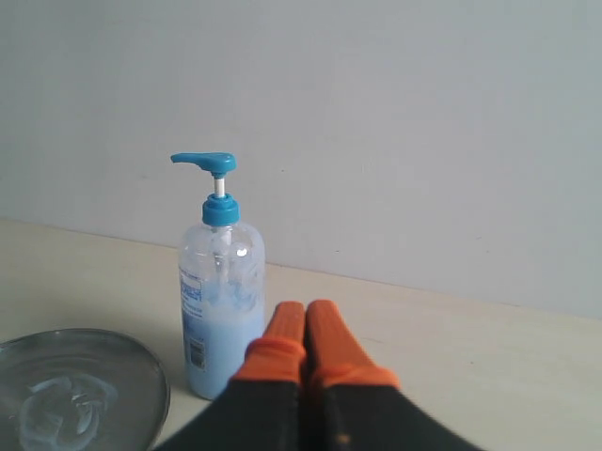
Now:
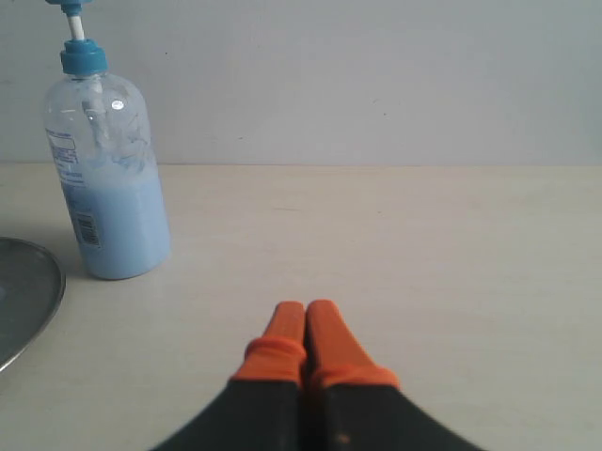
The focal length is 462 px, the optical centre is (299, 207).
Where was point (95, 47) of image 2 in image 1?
[232, 202]
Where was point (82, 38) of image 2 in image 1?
[222, 194]
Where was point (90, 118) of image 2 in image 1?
[217, 264]
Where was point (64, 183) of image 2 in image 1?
[185, 311]
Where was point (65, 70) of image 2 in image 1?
[204, 220]
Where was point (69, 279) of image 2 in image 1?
[173, 393]
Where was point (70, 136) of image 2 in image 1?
[198, 279]
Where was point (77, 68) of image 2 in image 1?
[215, 221]
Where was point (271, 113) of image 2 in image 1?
[371, 235]
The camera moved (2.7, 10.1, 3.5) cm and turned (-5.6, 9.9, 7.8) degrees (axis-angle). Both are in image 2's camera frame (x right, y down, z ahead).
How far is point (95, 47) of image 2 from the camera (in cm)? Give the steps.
Same point in image 1: (232, 202)
Lens distortion: small
Corrected for the turn = (232, 202) rotated by (5.6, -9.9, -7.8) degrees = (144, 171)
Shift in y = 171 − 47 = 124 px
Pixels from centre = 171 − 207 = -36 px
Depth = (focal length × move down − pixels from centre × move ahead) ÷ shift = (462 × 10.1 − (-36) × 3.5) ÷ 124 = (4666.2 − (-126)) ÷ 124 = 4792.2 ÷ 124 = 38.6 cm
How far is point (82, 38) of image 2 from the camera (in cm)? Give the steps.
Same point in image 1: (222, 194)
Lens distortion: small
Corrected for the turn = (222, 194) rotated by (5.6, -9.9, -7.8) degrees = (132, 164)
Shift in y = 164 − 38 = 126 px
Pixels from centre = 164 − 207 = -43 px
Depth = (focal length × move down − pixels from centre × move ahead) ÷ shift = (462 × 10.1 − (-43) × 3.5) ÷ 126 = (4666.2 − (-150.5)) ÷ 126 = 4816.7 ÷ 126 = 38.2 cm
